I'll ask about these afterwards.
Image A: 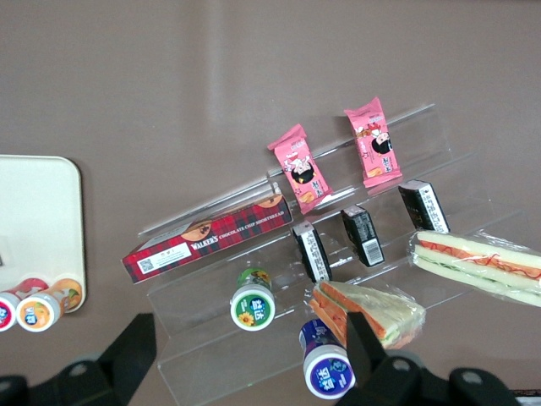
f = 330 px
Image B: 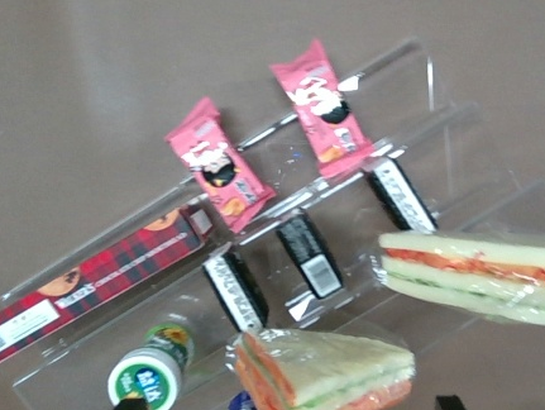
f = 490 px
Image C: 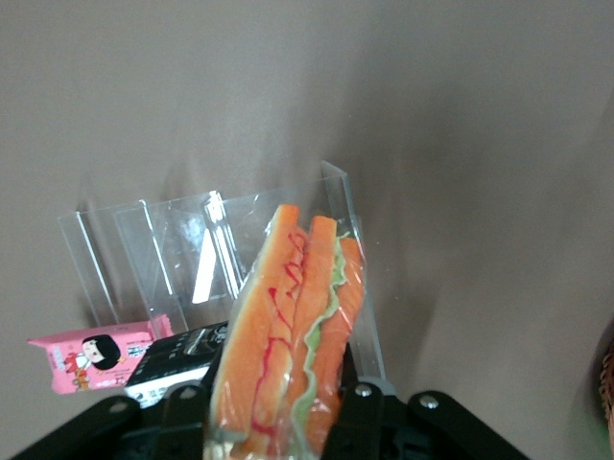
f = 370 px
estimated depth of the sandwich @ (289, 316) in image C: 0.138 metres
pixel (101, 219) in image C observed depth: 0.348 metres
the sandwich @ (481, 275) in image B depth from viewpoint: 0.323 metres
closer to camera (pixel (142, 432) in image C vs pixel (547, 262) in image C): Pixel (142, 432) in image C
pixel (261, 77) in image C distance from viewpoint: 0.320 metres
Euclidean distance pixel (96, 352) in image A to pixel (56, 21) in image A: 0.557 metres
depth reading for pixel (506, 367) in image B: 0.544 metres
